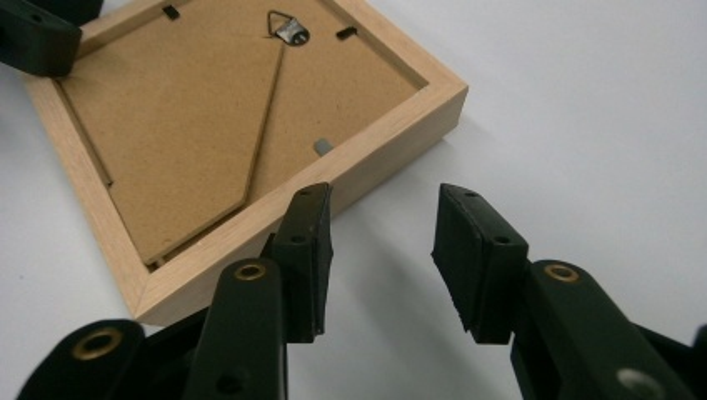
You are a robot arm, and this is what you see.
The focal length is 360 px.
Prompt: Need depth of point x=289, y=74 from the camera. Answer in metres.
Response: 0.131 metres from the camera.

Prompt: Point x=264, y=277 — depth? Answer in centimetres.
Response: Point x=264, y=277 sits about 5.8 centimetres away.

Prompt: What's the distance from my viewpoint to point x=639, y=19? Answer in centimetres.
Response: I'd say 17.4 centimetres.

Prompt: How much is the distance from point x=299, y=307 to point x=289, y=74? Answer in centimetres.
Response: My estimate is 9.3 centimetres.

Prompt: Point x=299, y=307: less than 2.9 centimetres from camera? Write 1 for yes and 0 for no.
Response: 0

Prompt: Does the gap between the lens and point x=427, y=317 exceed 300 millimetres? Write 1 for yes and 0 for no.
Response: 0

